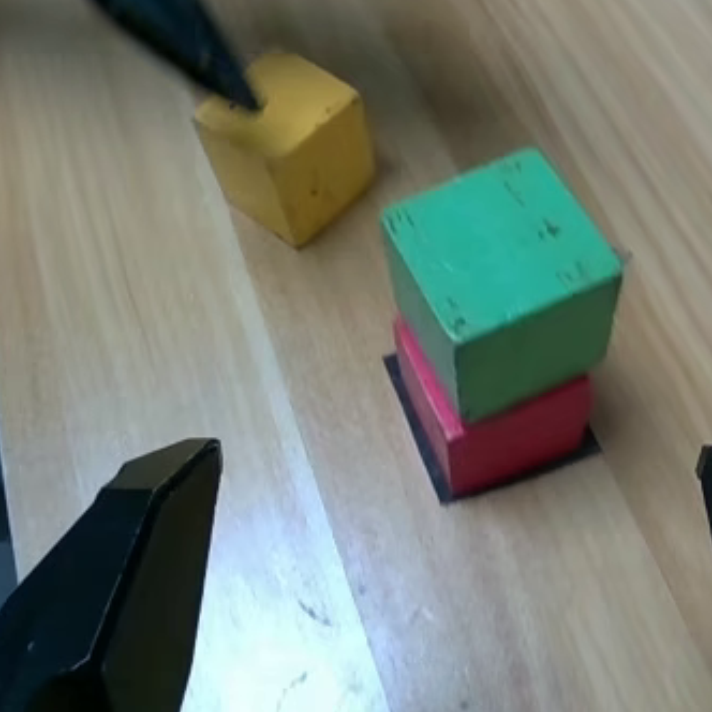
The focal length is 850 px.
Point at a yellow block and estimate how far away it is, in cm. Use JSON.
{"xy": [294, 161], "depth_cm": 26.1}
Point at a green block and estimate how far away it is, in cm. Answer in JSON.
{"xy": [502, 269], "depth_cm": 18.1}
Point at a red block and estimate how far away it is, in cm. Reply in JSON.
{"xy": [494, 451], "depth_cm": 22.2}
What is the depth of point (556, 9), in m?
0.33
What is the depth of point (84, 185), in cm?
30.8
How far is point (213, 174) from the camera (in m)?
0.30
